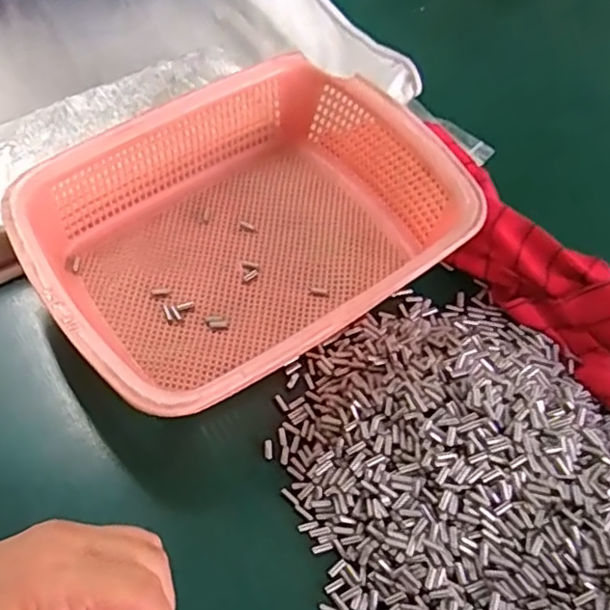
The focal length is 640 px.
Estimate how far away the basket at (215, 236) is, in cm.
46.2
